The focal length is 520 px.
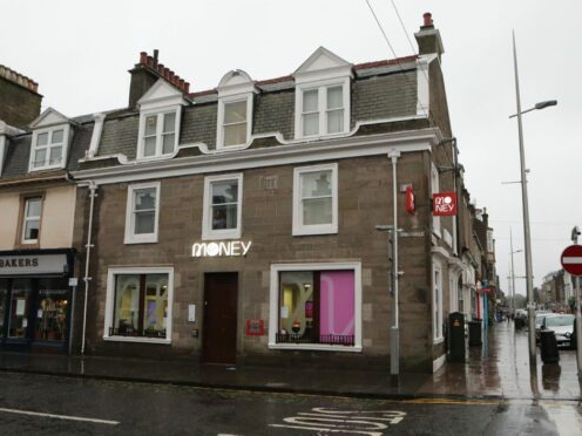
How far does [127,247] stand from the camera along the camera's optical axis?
18301mm

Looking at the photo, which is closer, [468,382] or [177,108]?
[468,382]

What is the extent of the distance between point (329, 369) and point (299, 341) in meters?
1.23

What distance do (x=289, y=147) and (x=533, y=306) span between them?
29.7 feet

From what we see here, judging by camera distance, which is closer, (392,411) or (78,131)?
(392,411)

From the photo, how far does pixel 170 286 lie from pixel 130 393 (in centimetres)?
592

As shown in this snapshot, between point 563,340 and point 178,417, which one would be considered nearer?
point 178,417

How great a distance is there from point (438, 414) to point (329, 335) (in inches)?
239

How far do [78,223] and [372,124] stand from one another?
1156cm

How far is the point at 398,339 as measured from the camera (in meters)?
12.6

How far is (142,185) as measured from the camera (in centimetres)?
1846

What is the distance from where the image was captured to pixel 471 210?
133 feet

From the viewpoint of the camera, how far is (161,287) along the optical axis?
17.7m

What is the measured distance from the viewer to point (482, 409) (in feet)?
30.7

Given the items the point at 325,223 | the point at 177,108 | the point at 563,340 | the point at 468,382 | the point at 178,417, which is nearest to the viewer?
the point at 178,417

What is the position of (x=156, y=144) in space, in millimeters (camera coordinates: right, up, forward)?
(-4759, 2603, 18518)

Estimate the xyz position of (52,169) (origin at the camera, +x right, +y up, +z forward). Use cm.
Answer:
(-936, 191, 2061)

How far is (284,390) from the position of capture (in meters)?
11.6

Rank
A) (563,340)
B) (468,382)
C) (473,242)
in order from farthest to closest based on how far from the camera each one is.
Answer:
(473,242) → (563,340) → (468,382)

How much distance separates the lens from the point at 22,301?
20431 mm

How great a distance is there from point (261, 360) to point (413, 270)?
5290mm

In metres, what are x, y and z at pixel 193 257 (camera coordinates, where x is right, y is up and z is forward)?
(-3.19, -1.28, 17.01)

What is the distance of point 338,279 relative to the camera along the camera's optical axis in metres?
15.0
